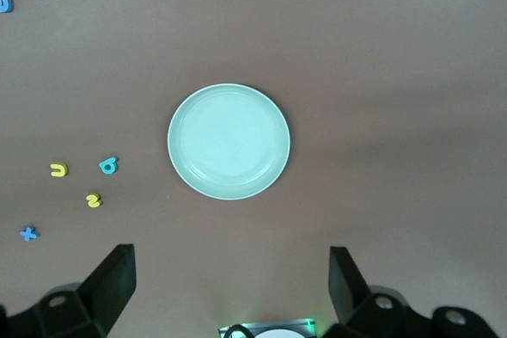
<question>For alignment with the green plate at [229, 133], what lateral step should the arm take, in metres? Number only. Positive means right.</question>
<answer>-0.031</answer>
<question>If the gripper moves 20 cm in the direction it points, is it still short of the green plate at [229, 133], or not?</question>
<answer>Yes</answer>
